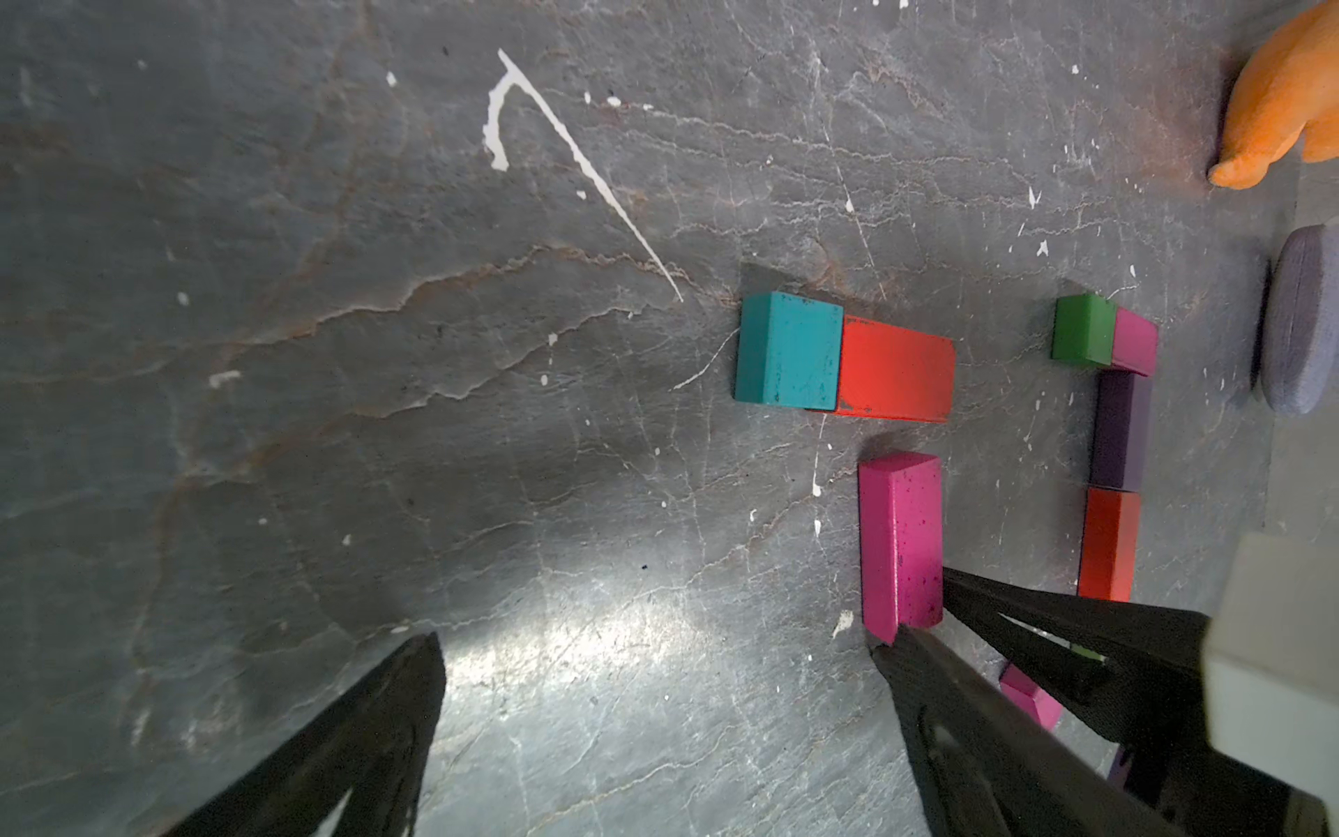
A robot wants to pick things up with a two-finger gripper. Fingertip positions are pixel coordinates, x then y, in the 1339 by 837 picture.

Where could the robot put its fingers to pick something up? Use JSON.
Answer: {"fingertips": [[835, 448], [851, 290]]}

